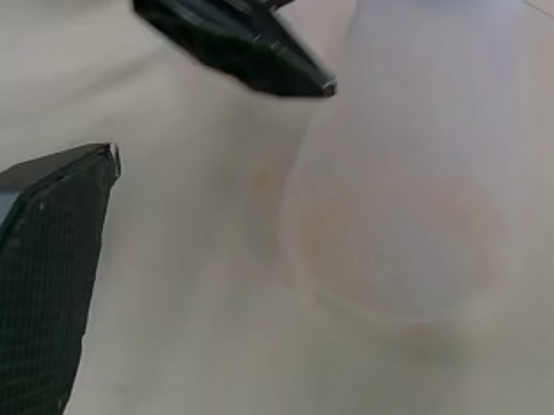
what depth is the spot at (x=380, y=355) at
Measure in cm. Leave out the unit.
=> 23.0
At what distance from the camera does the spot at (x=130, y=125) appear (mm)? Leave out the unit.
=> 320
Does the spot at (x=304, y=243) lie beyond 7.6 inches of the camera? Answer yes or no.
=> yes
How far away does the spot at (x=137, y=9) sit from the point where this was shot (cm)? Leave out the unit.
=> 23.8
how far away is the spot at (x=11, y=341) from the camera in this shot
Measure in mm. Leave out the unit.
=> 71
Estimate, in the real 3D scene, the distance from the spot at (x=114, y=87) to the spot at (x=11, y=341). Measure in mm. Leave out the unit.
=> 286
